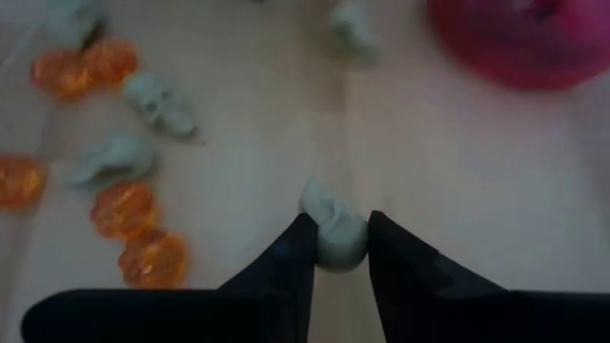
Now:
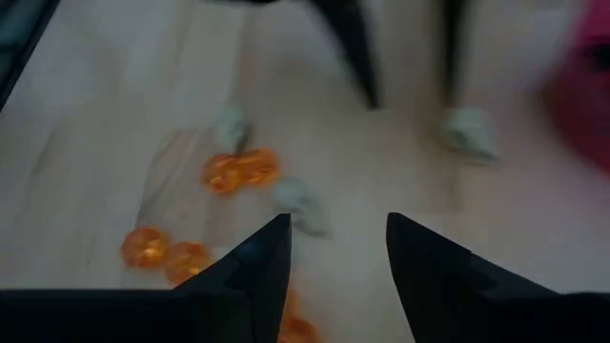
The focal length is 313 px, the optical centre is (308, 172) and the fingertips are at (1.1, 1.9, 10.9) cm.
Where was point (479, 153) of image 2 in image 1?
[361, 49]
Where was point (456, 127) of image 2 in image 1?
[337, 19]
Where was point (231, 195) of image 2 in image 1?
[75, 99]
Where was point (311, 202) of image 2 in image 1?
[173, 98]
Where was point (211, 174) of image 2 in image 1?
[50, 75]
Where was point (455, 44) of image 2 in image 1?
out of view
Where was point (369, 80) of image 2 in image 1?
out of view
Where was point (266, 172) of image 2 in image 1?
[122, 70]
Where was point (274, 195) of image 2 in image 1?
[129, 95]
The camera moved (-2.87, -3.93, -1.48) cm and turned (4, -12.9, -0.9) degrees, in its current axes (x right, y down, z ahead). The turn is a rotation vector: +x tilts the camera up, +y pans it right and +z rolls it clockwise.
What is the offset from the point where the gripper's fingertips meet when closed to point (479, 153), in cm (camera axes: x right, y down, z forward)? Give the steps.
Same point in image 1: (361, 49)
Lens distortion: small
Corrected for the turn = (361, 49) rotated by (-4, 12.9, 0.9) degrees = (437, 68)
Disparity in y = 68 - 153 = -85 px
Pixels from centre = 68 - 172 = -104 px
Depth = (focal length * move down - pixels from centre * move ahead) / disparity = (313 * (-3.93) - (-104) * (-1.48)) / (-85) = (-1230.09 - 153.92) / (-85) = -1384.01 / (-85) = 16.3 cm
Right of the camera = (x - centre x) * depth / focal length = (479 - 308) * 16.3 / 313 = 8.9 cm
Down from the camera = (y - centre y) * depth / focal length = (153 - 172) * 16.3 / 313 = -1.0 cm
From the fingertips = (right, down, depth) - fingertips = (8.9, -1.0, 16.3) - (1.1, 1.9, 10.9) = (7.8, -2.9, 5.4) cm
Between the fingers? no
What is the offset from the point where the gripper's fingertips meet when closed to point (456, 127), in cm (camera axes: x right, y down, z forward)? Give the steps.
Same point in image 1: (337, 19)
Lens distortion: small
Corrected for the turn = (337, 19) rotated by (-4, 12.9, 0.9) degrees = (411, 40)
Disparity in y = 40 - 127 = -87 px
Pixels from centre = 40 - 172 = -132 px
Depth = (focal length * move down - pixels from centre * move ahead) / disparity = (313 * (-3.93) - (-132) * (-1.48)) / (-87) = (-1230.09 - 195.36) / (-87) = -1425.45 / (-87) = 16.4 cm
Right of the camera = (x - centre x) * depth / focal length = (456 - 308) * 16.4 / 313 = 7.8 cm
Down from the camera = (y - centre y) * depth / focal length = (127 - 172) * 16.4 / 313 = -2.4 cm
From the fingertips = (right, down, depth) - fingertips = (7.8, -2.4, 16.4) - (1.1, 1.9, 10.9) = (6.7, -4.3, 5.5) cm
Between the fingers? no
